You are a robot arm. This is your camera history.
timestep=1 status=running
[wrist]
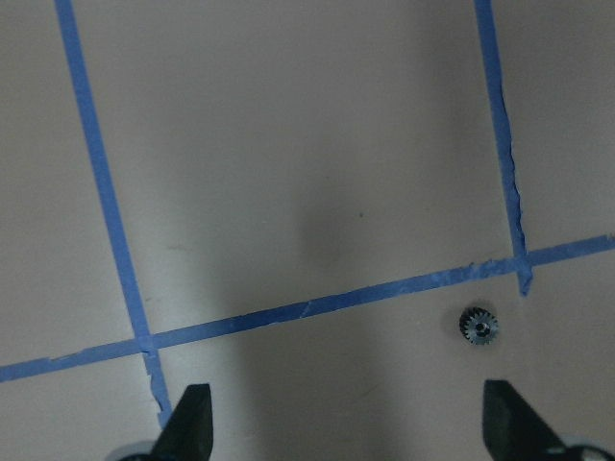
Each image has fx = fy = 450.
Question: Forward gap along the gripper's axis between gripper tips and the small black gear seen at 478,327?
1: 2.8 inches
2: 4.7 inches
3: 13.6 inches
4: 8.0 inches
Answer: 2

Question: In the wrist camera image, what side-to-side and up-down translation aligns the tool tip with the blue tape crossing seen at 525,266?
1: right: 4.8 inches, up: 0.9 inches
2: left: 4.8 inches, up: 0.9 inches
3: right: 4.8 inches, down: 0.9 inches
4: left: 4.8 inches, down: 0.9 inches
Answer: 1

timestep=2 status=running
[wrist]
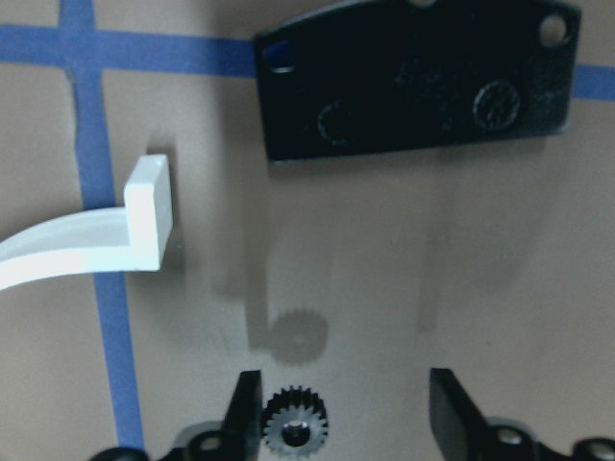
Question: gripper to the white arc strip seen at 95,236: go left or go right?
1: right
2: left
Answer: 2

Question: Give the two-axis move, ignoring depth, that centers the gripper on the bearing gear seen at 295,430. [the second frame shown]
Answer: left: 0.7 inches, down: 0.3 inches

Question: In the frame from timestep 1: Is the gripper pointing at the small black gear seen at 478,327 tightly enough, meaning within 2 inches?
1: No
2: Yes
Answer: 1

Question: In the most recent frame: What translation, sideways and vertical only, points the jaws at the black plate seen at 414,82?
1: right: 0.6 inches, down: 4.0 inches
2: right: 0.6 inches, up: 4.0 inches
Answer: 2

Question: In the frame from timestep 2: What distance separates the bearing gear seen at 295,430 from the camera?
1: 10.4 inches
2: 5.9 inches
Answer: 2

